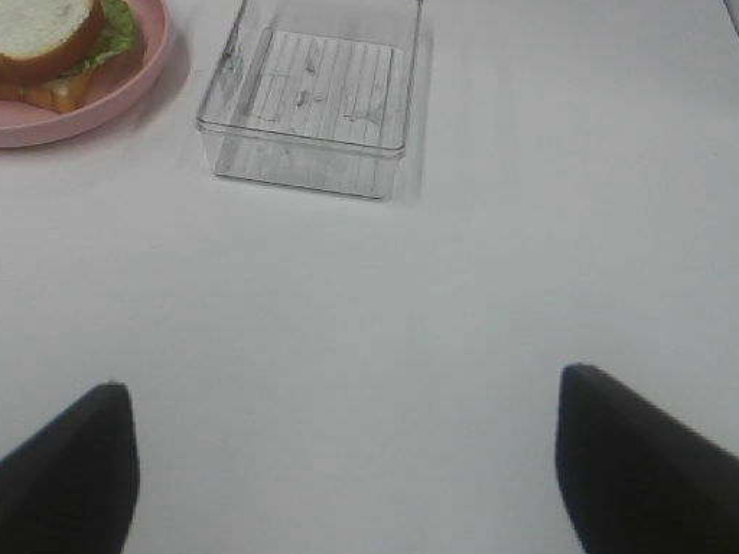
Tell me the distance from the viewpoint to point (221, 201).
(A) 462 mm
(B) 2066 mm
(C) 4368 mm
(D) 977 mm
A
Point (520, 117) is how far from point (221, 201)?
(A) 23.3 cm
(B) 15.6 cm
A
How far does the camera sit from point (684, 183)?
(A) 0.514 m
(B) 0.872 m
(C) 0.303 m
A
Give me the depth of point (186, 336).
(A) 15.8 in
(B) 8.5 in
A
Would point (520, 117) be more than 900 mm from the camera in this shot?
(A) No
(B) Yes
A
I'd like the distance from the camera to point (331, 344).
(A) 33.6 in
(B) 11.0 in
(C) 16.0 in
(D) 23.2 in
C
